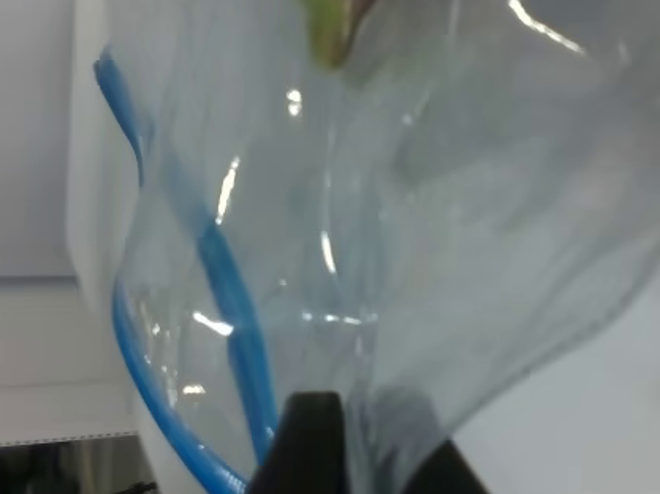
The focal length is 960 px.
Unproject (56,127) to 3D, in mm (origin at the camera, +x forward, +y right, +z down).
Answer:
(843, -239, -105)

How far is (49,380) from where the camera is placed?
1.430 meters

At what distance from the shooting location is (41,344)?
1.400 metres

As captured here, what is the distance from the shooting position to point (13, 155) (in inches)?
33.40

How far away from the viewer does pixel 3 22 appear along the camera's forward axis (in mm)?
784

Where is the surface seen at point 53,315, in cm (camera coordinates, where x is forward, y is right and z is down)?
(138.4, -39.4, 9.8)

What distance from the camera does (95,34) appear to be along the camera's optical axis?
2.301ft

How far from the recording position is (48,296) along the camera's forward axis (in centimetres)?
137.0

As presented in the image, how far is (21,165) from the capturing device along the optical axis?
854 millimetres

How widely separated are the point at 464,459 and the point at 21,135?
80.1 cm

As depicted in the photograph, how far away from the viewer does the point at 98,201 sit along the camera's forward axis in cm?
69.6

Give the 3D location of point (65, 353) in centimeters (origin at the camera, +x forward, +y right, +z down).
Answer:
(141.5, -38.4, 15.5)

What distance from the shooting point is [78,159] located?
0.789 m

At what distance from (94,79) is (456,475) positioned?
655mm

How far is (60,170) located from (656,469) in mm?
764

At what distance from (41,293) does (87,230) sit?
2.187ft
